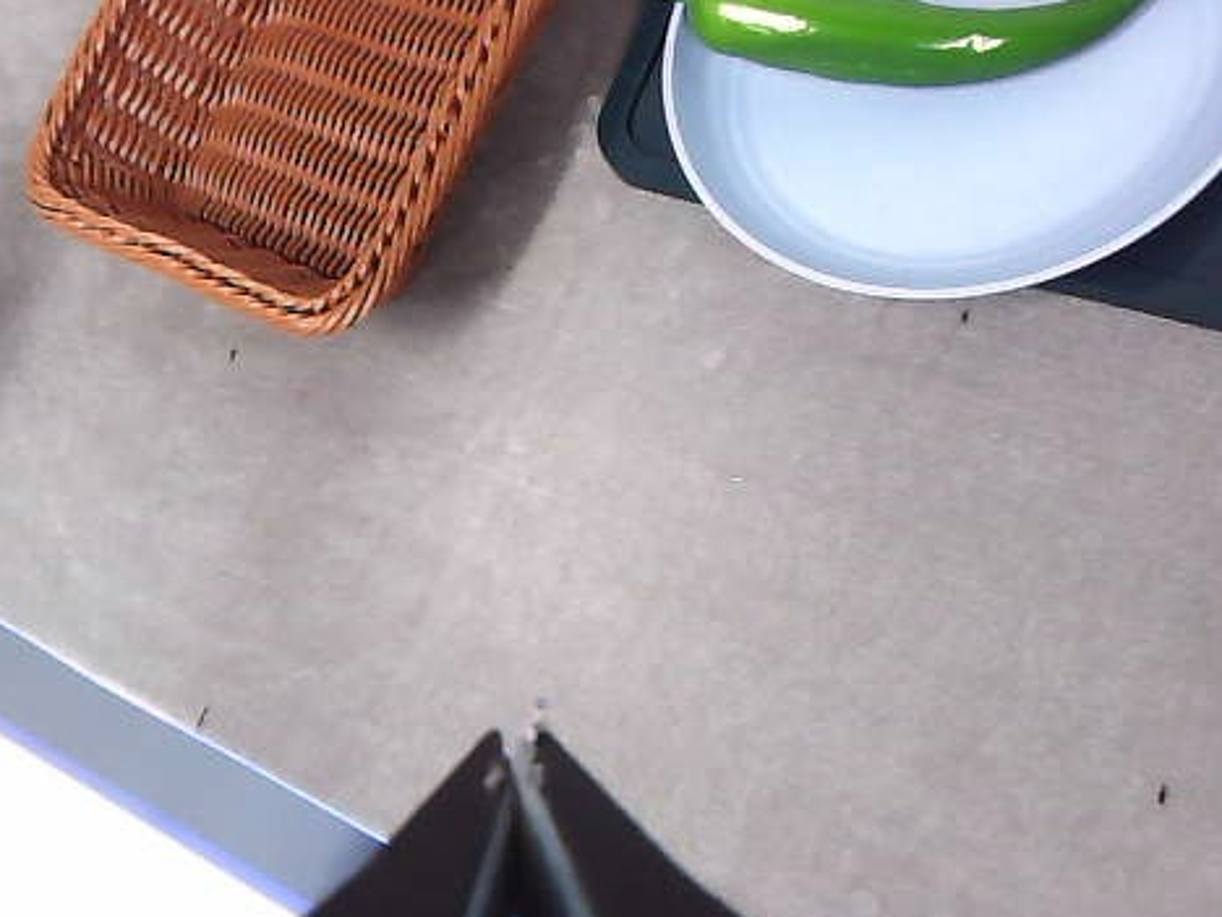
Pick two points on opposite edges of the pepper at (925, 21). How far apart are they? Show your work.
Real span: about 14.3 cm
Edge pixels: (693, 23), (1126, 20)
Span in the image = sqrt((1126 - 693)^2 + (23 - 20)^2) = 433 px
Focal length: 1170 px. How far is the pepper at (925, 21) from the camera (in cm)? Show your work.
Depth = focal length * real span / span in the image = 1170 * 14.3 / 433 = 38.6 cm
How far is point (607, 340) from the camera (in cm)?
45.6
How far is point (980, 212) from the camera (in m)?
0.41
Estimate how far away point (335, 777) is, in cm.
46.1
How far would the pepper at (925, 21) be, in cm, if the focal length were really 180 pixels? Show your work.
Depth = focal length * real span / span in the image = 180 * 14.3 / 433 = 5.9 cm
